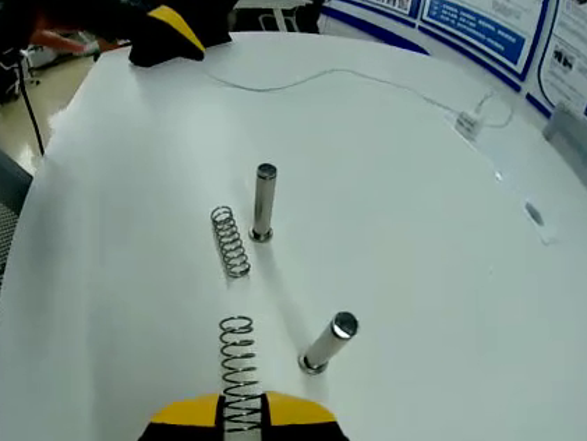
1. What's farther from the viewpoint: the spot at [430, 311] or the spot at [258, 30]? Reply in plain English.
That would be the spot at [258, 30].
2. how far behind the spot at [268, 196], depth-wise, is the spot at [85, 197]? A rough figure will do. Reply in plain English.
It's 3 centimeters farther away.
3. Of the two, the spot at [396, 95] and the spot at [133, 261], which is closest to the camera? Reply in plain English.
The spot at [133, 261] is closer.
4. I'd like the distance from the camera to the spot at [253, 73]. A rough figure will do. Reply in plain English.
The camera is 43 centimeters from the spot at [253, 73].
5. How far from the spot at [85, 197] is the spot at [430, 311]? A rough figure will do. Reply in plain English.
Roughly 30 centimeters.
